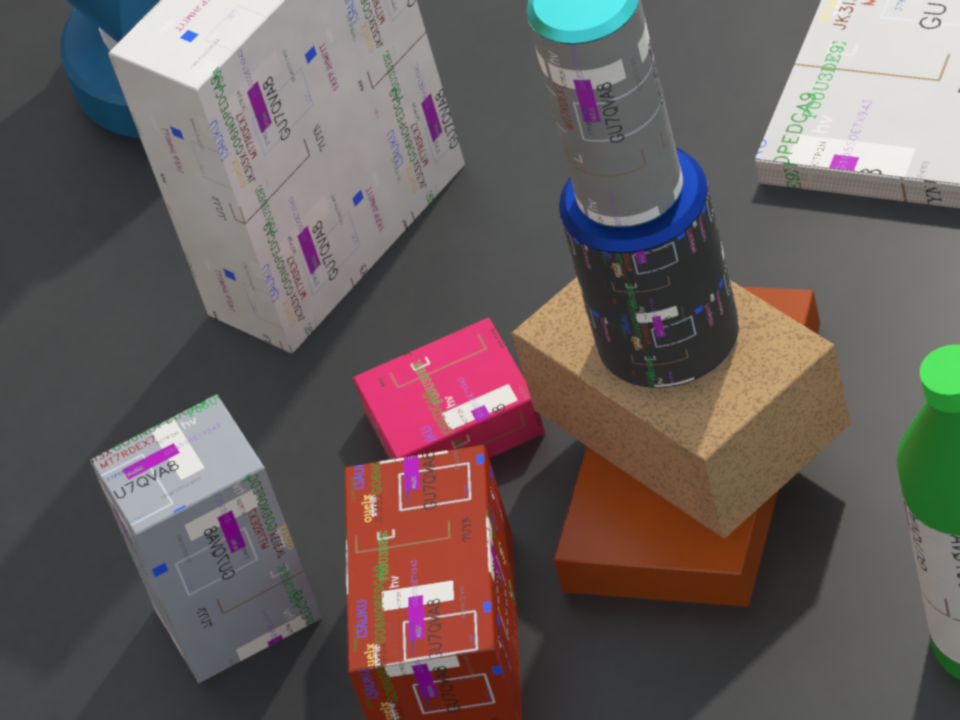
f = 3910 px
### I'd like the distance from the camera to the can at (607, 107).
1.84 metres

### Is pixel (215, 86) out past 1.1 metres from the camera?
yes

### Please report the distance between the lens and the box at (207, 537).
1.97 metres

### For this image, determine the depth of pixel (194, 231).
2.14 metres

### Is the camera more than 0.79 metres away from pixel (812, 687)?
yes

